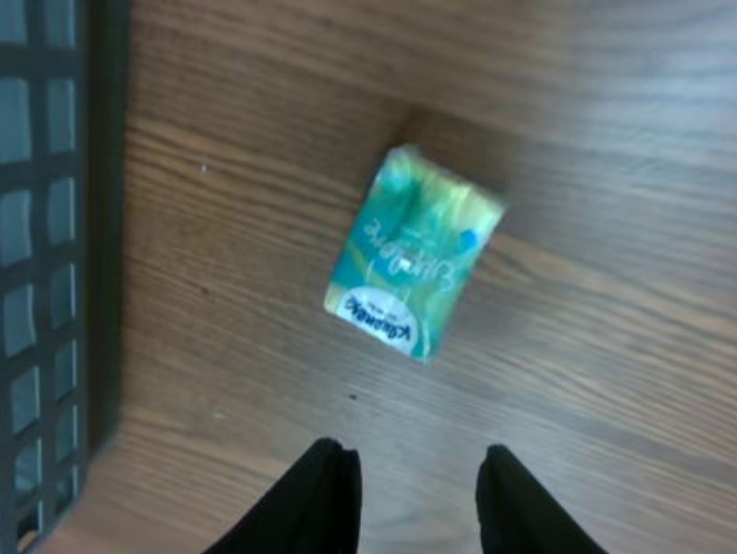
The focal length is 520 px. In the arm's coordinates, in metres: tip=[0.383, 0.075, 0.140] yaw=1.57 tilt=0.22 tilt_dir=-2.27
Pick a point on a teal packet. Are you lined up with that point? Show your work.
Teal packet: pixel (429, 216)
Spot straight below the gripper: (457, 287)
Error right in the picture ≈ -0.011 m
Error up in the picture ≈ 0.027 m
Picture right, in the arm's axes = (cos(yaw), sin(yaw)) = (cos(1.57), sin(1.57)) = (0.001, 1.000)
Picture up, in the arm's axes = (-sin(yaw), cos(yaw)) = (-1.000, 0.001)
Move = error right × picture right + error up × picture up = -0.011 × (0.001, 1.000) + 0.027 × (-1.000, 0.001) = (-0.027, -0.011) m
Goal = tip + move = (0.383, 0.075) + (-0.027, -0.011) = (0.356, 0.064) m
Distance to move = √((-0.027)² + (-0.011)²) = 0.029 m
Lined up (within 0.02 m)? 0.029 ≥ 0.02, so no
